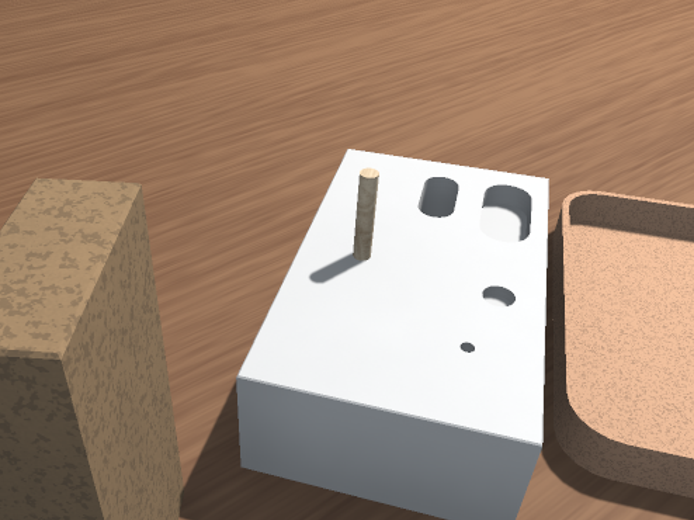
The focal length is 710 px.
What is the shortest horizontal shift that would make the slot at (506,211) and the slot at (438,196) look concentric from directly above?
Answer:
roughly 2.8 cm
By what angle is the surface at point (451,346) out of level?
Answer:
roughly 0°
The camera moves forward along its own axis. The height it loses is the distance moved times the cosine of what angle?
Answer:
roughly 53°
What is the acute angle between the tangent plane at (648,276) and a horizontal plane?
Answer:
roughly 0°
